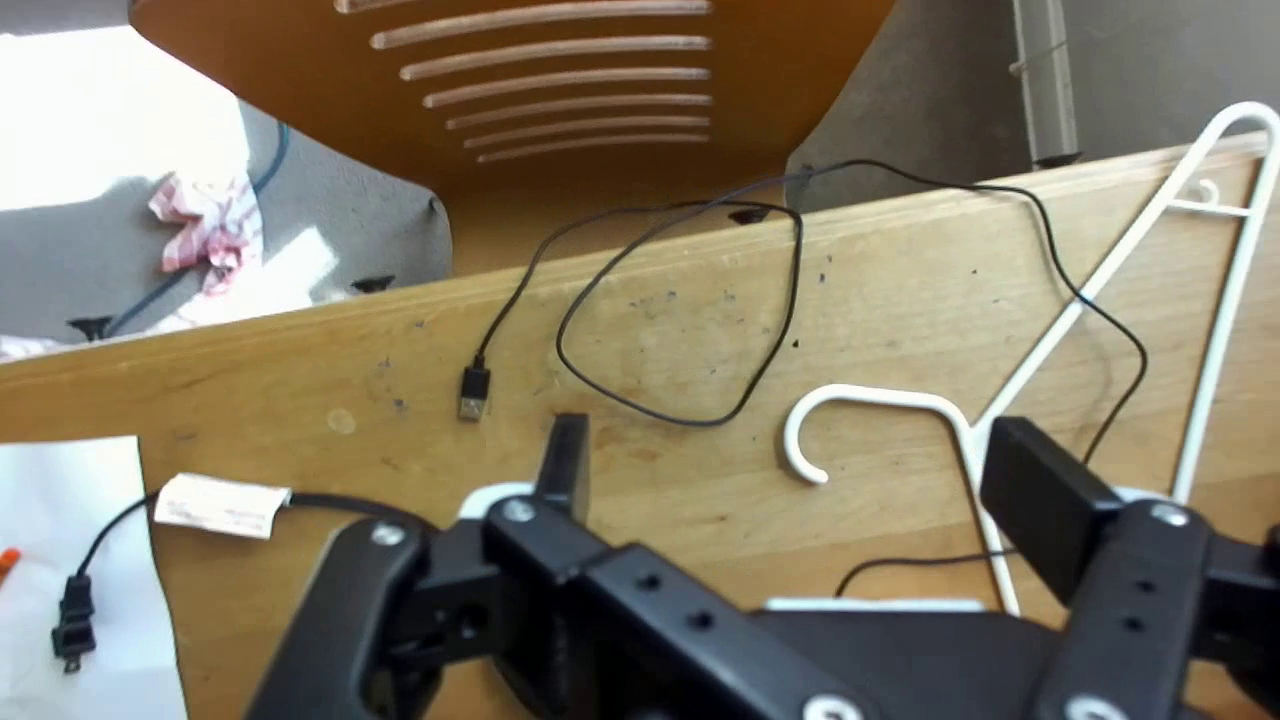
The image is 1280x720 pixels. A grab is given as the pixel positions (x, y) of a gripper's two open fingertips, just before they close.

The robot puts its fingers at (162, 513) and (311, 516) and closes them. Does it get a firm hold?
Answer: Yes

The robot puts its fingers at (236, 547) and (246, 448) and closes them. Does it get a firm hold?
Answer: Yes

